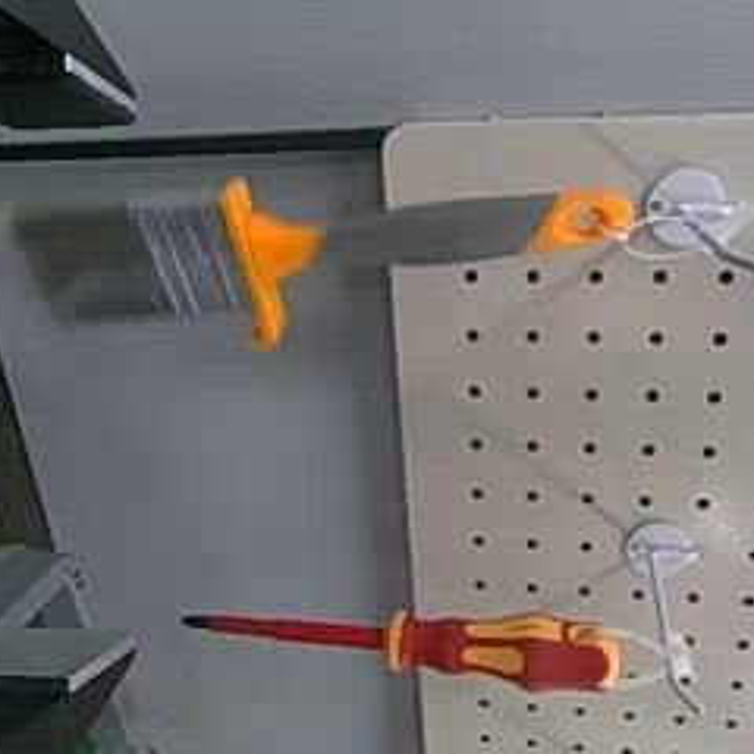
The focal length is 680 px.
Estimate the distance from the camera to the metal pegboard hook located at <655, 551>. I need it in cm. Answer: 35.3
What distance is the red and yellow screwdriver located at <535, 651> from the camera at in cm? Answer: 28.1
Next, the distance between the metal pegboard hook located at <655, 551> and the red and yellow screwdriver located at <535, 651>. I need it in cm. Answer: 10.2
